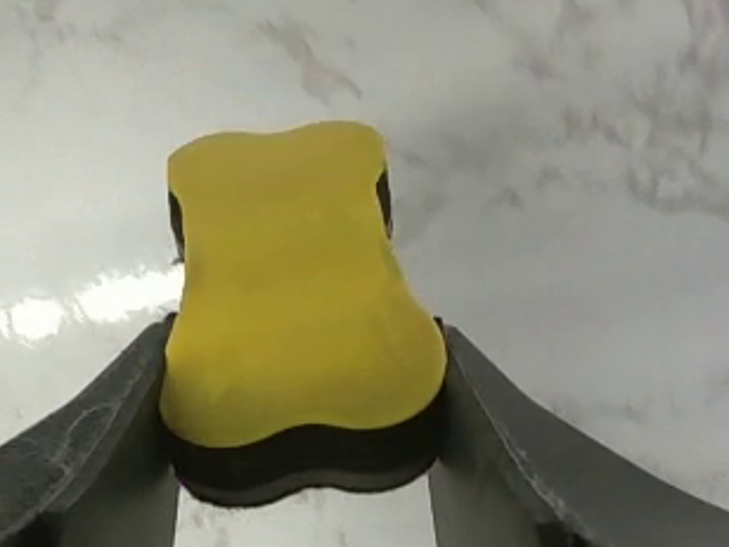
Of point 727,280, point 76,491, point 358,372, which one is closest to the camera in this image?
point 76,491

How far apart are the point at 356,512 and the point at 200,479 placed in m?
0.14

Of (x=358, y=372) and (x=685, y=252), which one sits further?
(x=685, y=252)

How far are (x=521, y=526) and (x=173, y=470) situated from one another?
0.06 meters

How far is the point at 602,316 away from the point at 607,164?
0.140ft

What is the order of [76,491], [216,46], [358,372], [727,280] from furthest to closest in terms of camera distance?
[216,46], [727,280], [358,372], [76,491]

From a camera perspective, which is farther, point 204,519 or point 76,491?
point 204,519

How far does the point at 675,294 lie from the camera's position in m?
0.25

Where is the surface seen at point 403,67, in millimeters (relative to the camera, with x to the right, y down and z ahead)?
(11, -61, 272)

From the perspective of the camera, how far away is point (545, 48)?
26.9cm

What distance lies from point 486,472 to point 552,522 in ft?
0.06

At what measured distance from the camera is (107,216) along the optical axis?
275 millimetres

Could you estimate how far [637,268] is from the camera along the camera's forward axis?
25.5cm

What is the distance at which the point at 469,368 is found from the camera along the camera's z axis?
0.12 meters

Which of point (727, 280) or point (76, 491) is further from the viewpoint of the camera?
point (727, 280)

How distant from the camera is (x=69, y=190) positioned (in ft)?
0.91

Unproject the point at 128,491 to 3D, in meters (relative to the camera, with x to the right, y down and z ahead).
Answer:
(-0.026, 0.023, 0.100)

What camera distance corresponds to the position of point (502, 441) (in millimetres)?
96

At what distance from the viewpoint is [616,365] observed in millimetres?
251

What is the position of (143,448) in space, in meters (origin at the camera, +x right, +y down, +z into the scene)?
(-0.026, 0.020, 0.107)

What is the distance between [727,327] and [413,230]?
0.09 metres

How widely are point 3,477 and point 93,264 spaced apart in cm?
19.4

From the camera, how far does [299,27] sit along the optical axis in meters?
0.28
